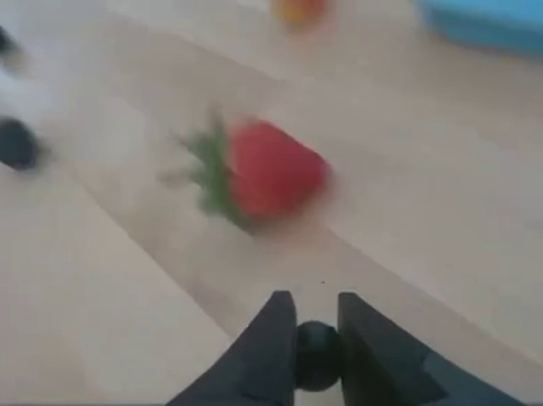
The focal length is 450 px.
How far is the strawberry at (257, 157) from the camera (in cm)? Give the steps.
Physical span ≈ 3.4 cm
Edge pixels: (221, 212), (278, 127)
Apparent span = √((278 - 221)² + (212 - 127)²) = 102 px
Distance = focal length × physical span / apparent span = 450 × 3.4 / 102 = 15.0 cm
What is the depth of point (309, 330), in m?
0.101
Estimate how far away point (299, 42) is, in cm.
20.2
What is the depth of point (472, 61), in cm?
16.3
